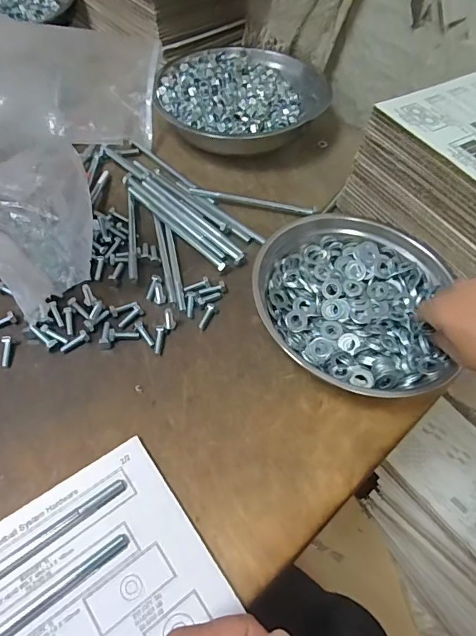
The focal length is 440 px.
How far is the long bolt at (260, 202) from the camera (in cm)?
57.7
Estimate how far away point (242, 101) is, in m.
0.643
